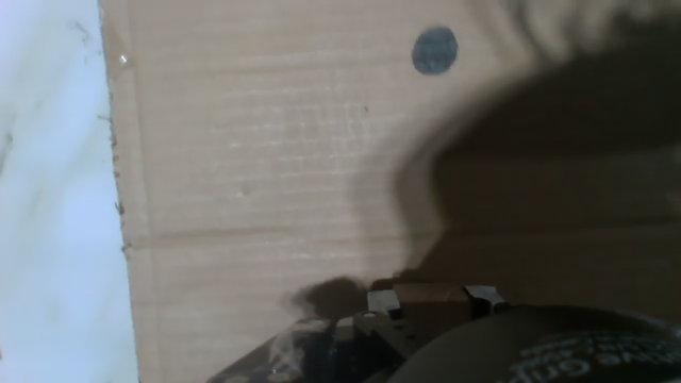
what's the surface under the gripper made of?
brown cardboard
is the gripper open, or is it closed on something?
looks closed on a brown block
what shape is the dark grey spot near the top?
roughly round
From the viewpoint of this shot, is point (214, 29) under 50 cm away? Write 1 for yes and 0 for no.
1
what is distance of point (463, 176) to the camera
approx. 23 cm
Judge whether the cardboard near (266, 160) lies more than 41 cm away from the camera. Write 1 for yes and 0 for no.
0
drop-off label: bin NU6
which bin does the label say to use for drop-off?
the label says to use bin NU6.
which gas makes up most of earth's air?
nitrogen
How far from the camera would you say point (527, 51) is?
approx. 23 cm
